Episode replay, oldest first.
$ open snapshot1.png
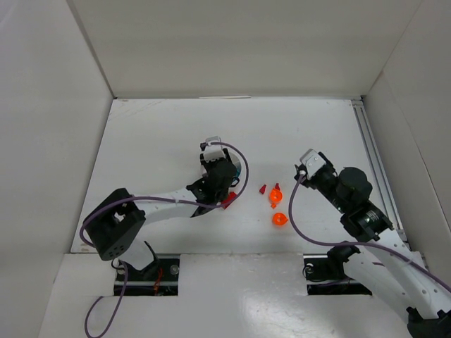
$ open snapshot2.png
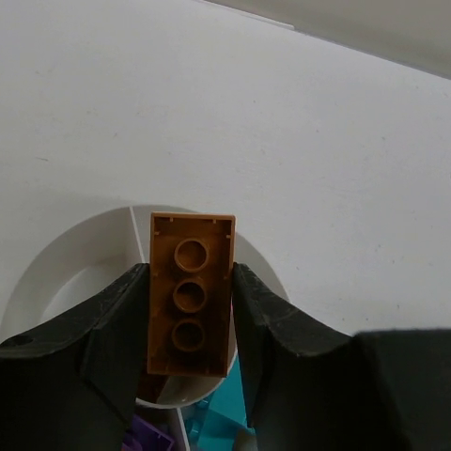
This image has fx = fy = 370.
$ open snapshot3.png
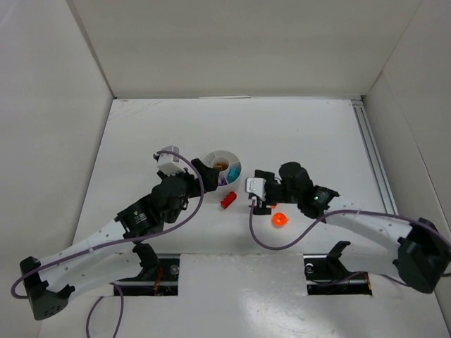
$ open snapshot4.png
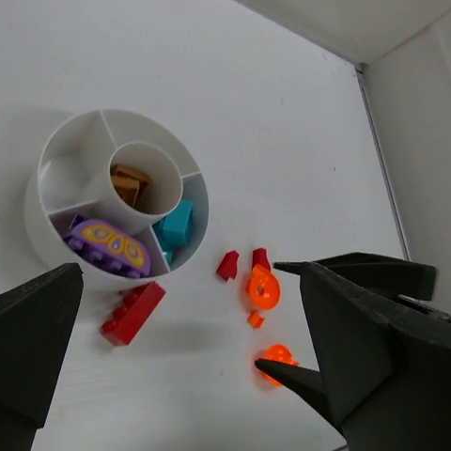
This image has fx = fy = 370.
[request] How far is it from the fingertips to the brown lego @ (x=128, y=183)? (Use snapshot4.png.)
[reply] around 0.165 m
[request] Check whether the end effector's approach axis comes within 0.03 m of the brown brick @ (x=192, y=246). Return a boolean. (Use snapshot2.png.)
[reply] true
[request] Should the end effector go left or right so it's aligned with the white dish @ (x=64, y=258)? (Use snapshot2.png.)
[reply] left
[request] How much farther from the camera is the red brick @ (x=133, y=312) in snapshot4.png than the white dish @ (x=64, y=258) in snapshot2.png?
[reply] 0.130 m
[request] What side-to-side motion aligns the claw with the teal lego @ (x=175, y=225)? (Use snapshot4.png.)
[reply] left by 0.017 m
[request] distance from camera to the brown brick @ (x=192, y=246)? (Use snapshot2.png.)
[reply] around 0.139 m
